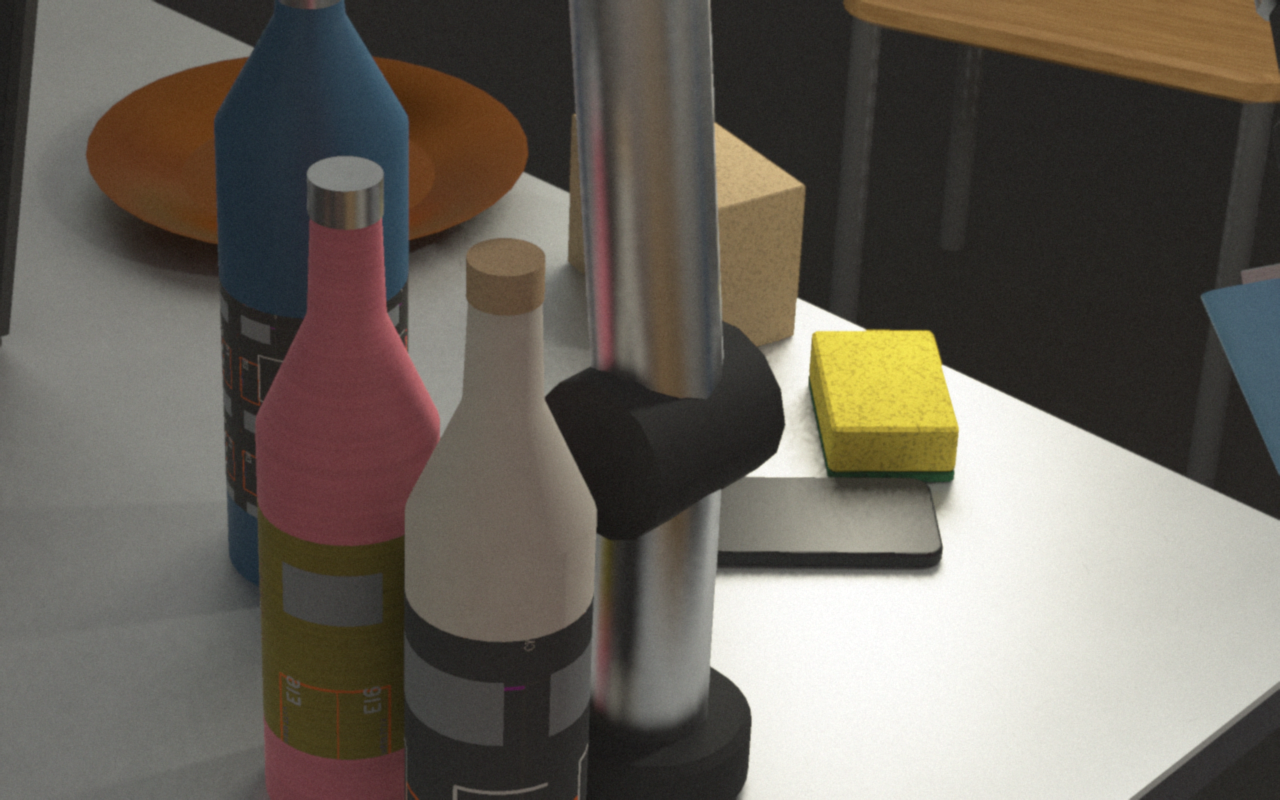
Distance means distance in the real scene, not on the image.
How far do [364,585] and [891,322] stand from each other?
2119 millimetres

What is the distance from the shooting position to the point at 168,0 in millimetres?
4012

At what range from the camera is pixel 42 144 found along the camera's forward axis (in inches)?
75.36

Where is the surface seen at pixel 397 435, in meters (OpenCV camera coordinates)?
(-0.098, 0.014, 1.279)

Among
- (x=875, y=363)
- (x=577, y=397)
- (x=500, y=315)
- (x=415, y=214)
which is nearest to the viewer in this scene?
(x=500, y=315)

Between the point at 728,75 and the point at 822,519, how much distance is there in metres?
2.35

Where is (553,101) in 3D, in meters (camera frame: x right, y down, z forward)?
(-0.104, -0.359, 3.807)

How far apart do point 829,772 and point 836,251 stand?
1.75m

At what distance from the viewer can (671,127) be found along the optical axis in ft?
4.05

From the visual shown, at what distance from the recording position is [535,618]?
123.7cm

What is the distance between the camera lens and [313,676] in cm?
132.9

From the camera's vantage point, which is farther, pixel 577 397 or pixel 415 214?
pixel 415 214

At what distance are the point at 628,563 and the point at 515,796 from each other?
0.11 m

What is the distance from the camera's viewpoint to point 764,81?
152.65 inches

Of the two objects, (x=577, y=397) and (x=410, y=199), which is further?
(x=410, y=199)

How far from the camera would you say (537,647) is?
1.25 metres

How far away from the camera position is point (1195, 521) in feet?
5.27
